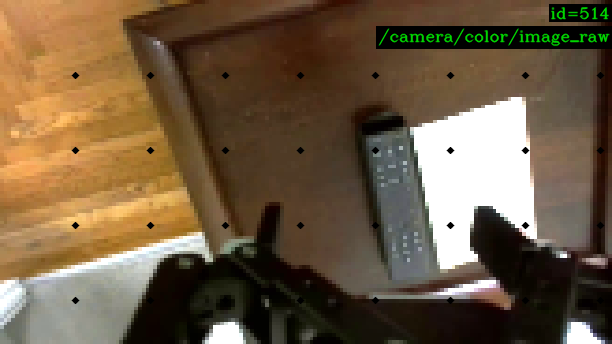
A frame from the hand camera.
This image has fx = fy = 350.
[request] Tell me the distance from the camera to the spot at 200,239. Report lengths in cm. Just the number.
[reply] 120.6
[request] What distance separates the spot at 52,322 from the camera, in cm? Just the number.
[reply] 129.0
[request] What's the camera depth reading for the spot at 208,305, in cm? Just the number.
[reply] 11.3
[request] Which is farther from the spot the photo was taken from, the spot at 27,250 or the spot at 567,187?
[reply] spot at 27,250
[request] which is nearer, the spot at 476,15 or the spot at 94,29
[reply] spot at 476,15
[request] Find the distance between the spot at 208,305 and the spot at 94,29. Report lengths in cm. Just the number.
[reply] 110.8
